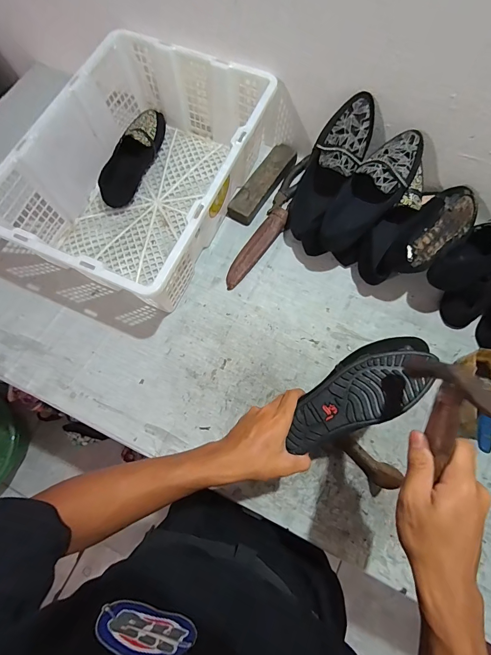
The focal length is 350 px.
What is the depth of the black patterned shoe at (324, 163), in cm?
62.9
